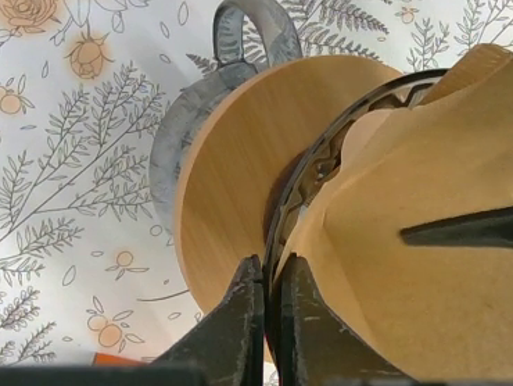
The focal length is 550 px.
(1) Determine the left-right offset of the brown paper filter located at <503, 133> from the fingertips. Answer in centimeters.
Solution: 6.4 centimeters to the right or so.
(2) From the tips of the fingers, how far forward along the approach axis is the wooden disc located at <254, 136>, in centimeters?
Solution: That'd be 5.3 centimeters.
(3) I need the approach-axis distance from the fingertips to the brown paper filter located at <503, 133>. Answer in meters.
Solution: About 0.030 meters along the axis.
